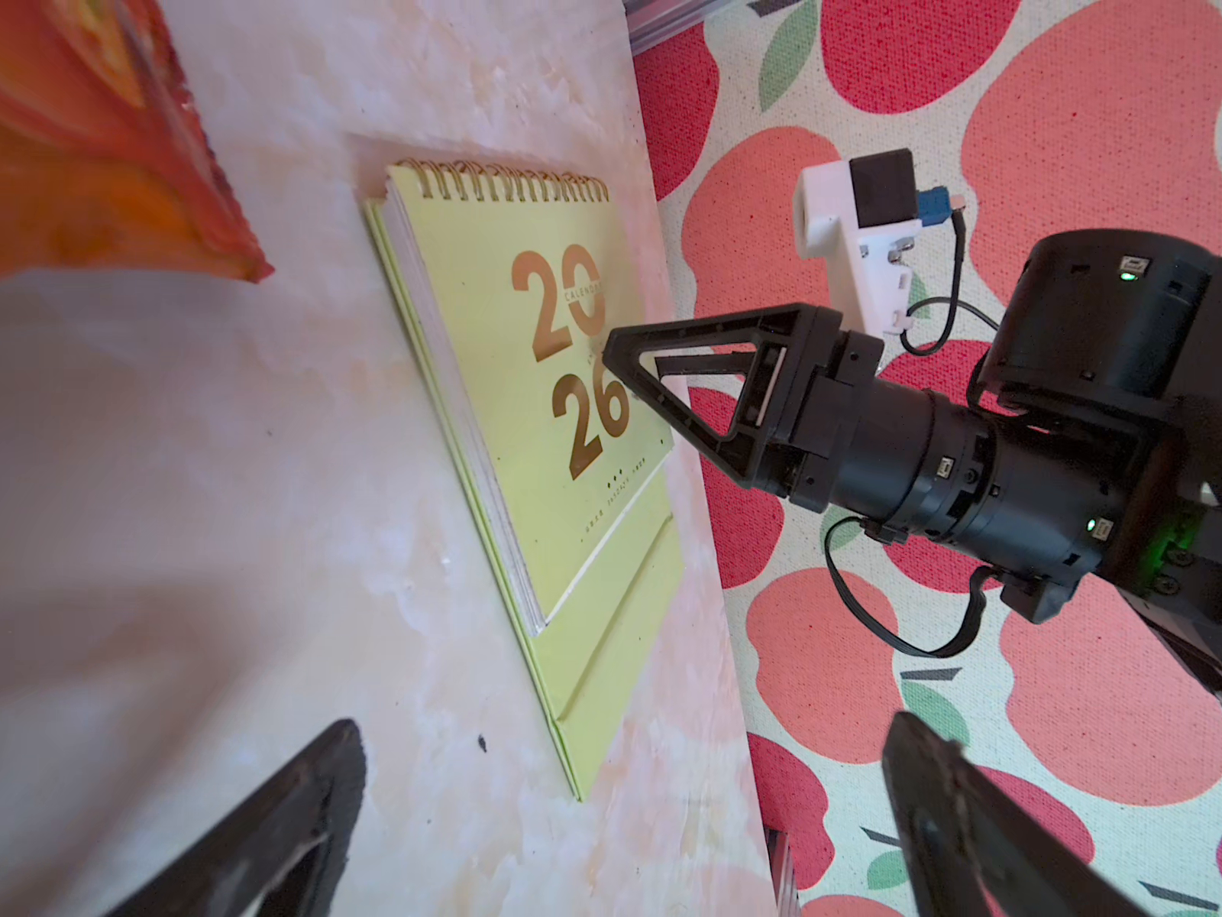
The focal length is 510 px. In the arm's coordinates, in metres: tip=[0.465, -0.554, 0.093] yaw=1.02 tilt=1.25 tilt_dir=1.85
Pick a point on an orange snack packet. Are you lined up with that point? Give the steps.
Orange snack packet: pixel (53, 157)
Going straight down, the gripper lands at: (360, 713)
Gap right in the picture ≈ -0.082 m
Gap up in the picture ≈ 0.070 m
Picture right, in the arm's axes = (cos(yaw), sin(yaw)) = (cos(1.02), sin(1.02)) = (0.523, 0.852)
Picture up, in the arm's axes = (-sin(yaw), cos(yaw)) = (-0.852, 0.523)
Move = gap right * picture right + gap up * picture up = -0.082 * (0.523, 0.852) + 0.070 * (-0.852, 0.523) = (-0.103, -0.033) m
Goal = tip + move = (0.465, -0.554) + (-0.103, -0.033) = (0.362, -0.587) m
Length of the move = sqrt((-0.103)^2 + (-0.033)^2) = 0.108 m
Lined up (within 0.02 m)? 0.108 >= 0.02, so no
